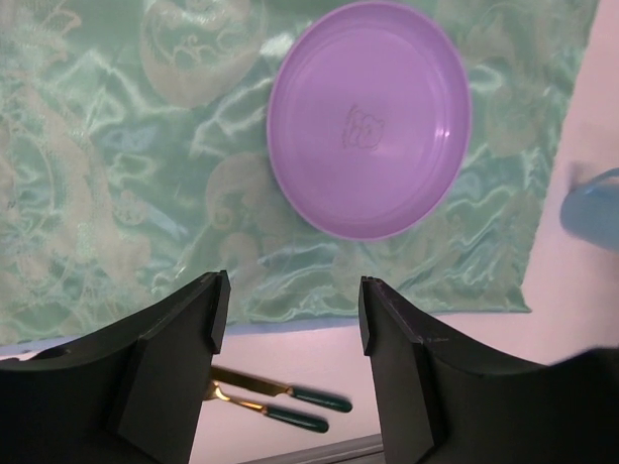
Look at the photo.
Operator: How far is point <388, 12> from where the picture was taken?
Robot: Point <388, 12> is at a depth of 13.0in.
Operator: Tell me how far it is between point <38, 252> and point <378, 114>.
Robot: A straight line from point <38, 252> to point <378, 114> would be 11.7in long.
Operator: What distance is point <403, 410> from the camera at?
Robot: Looking through the camera, point <403, 410> is about 3.4in away.
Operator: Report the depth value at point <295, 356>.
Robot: From the lens, point <295, 356> is about 15.8in away.
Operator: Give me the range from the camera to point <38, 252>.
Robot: Point <38, 252> lies at roughly 11.4in from the camera.
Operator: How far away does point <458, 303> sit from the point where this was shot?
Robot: The camera is separated from point <458, 303> by 17.7in.
